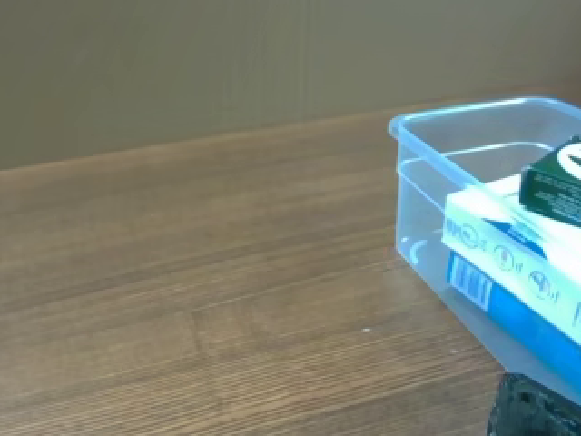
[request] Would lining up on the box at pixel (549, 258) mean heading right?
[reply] yes
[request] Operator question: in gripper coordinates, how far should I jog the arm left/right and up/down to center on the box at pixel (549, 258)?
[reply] The gripper should go 16.9 centimetres to the right and 8.5 centimetres down.
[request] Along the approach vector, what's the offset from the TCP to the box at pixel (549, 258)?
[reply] 17.8 centimetres in the pointing direction.
